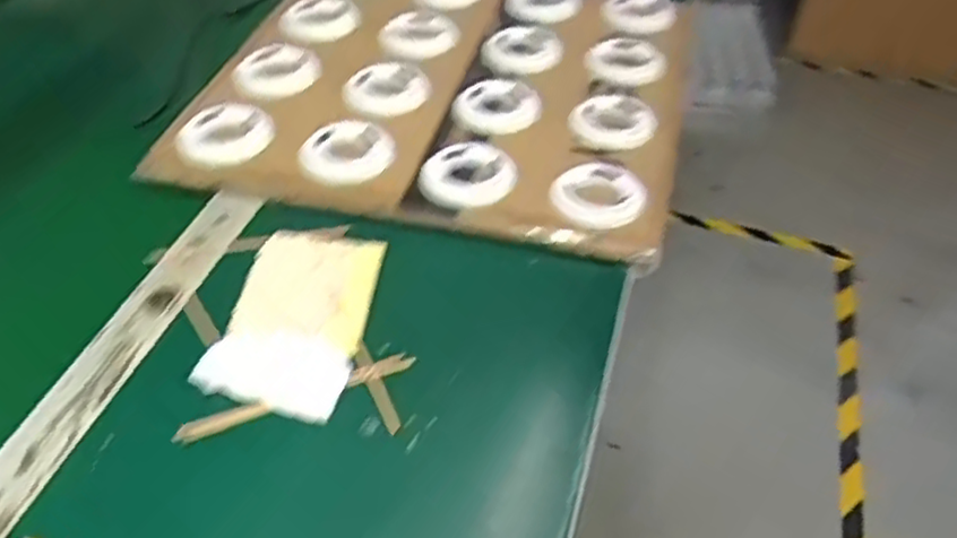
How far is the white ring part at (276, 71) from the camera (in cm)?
73.0
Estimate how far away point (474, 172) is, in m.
0.619
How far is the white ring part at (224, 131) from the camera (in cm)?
66.6
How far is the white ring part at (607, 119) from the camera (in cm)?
70.4
